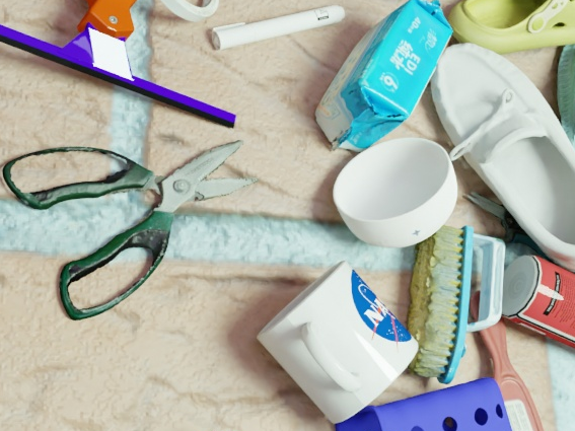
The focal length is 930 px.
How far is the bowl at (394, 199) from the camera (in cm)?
79.9
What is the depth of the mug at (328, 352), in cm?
71.5
